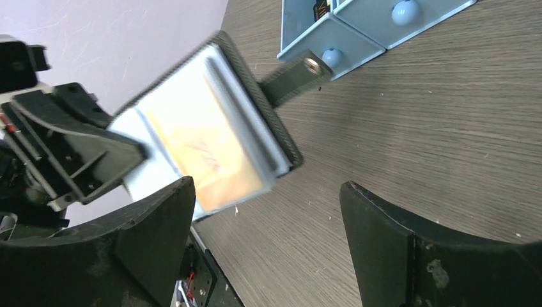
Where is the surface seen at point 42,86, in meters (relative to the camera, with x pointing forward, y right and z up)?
(0.253, -0.213, 0.063)

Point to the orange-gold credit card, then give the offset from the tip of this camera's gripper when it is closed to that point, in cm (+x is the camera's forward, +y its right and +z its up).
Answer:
(214, 160), offset (3.0, -3.5, 1.3)

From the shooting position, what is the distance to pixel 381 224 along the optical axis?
94 millimetres

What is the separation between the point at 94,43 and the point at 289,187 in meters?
0.563

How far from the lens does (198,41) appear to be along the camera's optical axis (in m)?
0.706

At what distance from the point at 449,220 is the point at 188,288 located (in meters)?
0.455

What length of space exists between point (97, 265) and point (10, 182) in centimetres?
30.2

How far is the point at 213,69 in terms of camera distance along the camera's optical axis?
0.165m

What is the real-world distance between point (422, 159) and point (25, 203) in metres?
0.396

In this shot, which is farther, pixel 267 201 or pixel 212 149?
pixel 267 201

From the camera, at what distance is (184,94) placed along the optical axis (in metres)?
0.173

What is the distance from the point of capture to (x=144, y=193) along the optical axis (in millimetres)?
220

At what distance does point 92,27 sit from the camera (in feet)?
1.938

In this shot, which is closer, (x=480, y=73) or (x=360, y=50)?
(x=480, y=73)

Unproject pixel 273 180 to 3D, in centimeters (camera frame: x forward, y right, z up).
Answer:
(17.3, 0.0, -1.6)

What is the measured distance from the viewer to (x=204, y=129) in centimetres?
17.6

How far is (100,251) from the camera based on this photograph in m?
0.067

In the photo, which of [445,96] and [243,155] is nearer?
[243,155]
